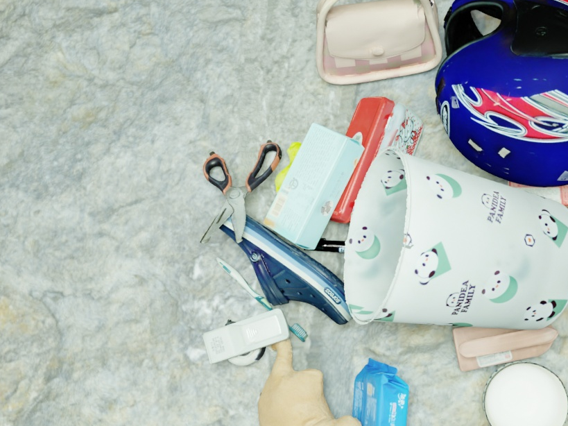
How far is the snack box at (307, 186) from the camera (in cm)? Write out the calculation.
Edges: (338, 132), (286, 240)
Actual span across the line of sight ≈ 17.6 cm
Span in pixels = √((338 - 286)² + (240 - 132)²) = 120 px
Focal length ≈ 640 px
Distance = focal length × actual span / span in pixels = 640 × 17.6 / 120 = 93.9 cm
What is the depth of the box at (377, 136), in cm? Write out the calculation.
Edges: (395, 101), (346, 223)
Actual span across the line of sight ≈ 20.1 cm
Span in pixels = √((395 - 346)² + (223 - 101)²) = 131 px
Distance = focal length × actual span / span in pixels = 640 × 20.1 / 131 = 98.2 cm
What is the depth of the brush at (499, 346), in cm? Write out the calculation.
Edges: (453, 337), (557, 336)
Actual span across the line of sight ≈ 15.1 cm
Span in pixels = √((557 - 453)² + (337 - 336)²) = 104 px
Distance = focal length × actual span / span in pixels = 640 × 15.1 / 104 = 92.9 cm
